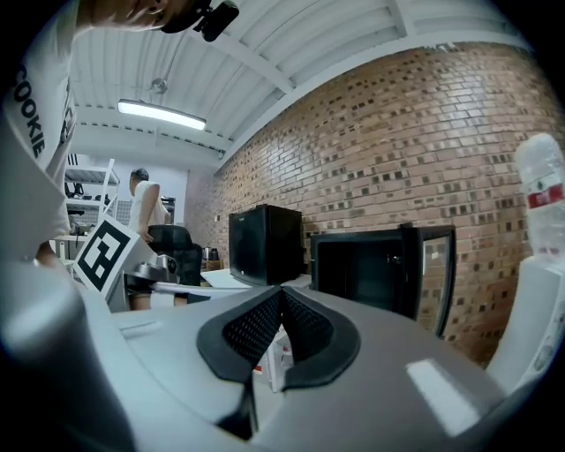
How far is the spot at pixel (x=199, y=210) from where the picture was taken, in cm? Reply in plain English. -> The camera is separated from the spot at pixel (x=199, y=210) by 344.4 centimeters.
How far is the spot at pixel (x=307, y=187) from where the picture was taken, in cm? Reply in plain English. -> The camera is separated from the spot at pixel (x=307, y=187) by 98.8 centimeters.
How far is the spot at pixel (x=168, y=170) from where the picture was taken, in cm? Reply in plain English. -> The camera is separated from the spot at pixel (x=168, y=170) by 492.4 centimeters.
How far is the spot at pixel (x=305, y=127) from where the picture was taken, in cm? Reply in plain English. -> The camera is separated from the spot at pixel (x=305, y=127) by 100.8 centimeters.
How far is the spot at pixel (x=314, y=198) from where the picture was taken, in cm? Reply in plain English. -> The camera is separated from the spot at pixel (x=314, y=198) by 94.1 centimeters.
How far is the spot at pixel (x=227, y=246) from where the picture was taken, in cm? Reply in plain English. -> The camera is separated from the spot at pixel (x=227, y=246) by 195.2 centimeters.
